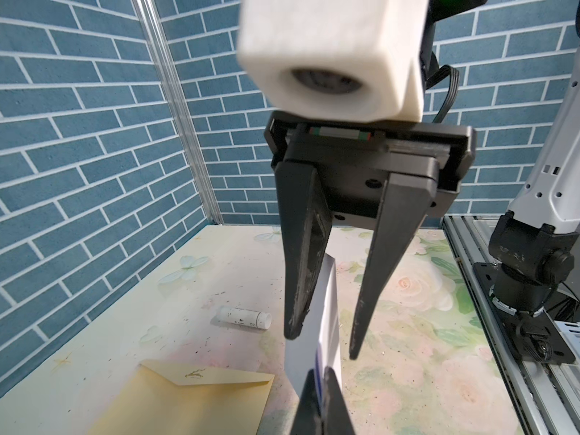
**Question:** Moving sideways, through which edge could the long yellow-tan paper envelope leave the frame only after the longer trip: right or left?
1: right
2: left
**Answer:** 1

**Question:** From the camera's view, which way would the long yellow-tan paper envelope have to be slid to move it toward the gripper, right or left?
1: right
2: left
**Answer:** 1

